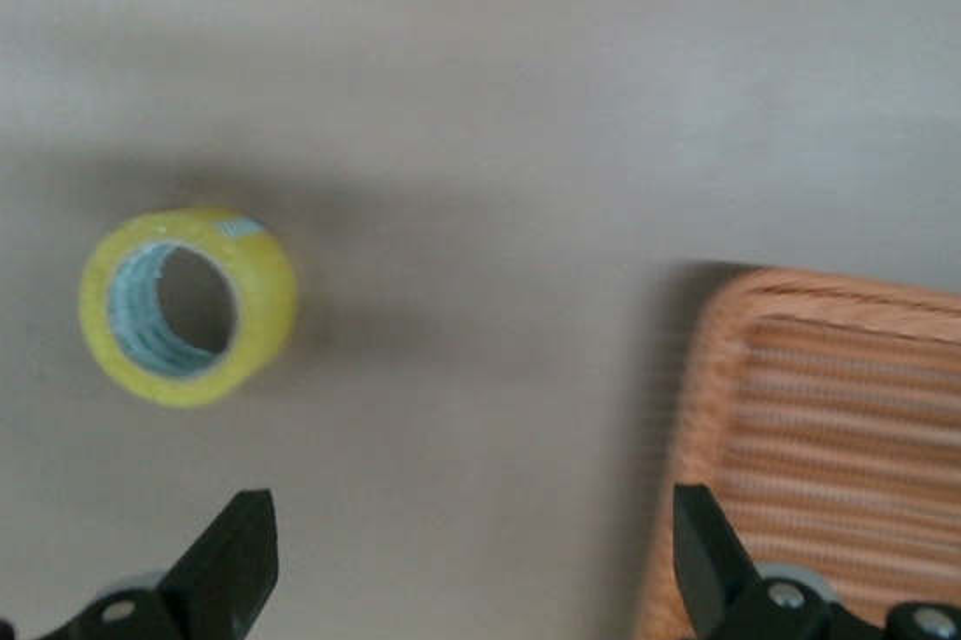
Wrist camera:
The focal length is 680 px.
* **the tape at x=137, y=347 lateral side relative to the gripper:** Left.
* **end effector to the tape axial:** 22.0 cm.
